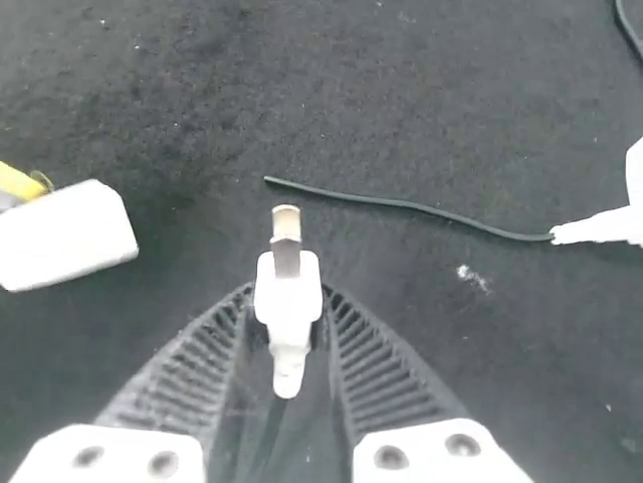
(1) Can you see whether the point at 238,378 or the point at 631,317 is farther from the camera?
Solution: the point at 631,317
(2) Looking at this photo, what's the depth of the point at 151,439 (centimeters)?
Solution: 7.5 cm
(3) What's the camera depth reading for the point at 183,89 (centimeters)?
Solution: 21.5 cm
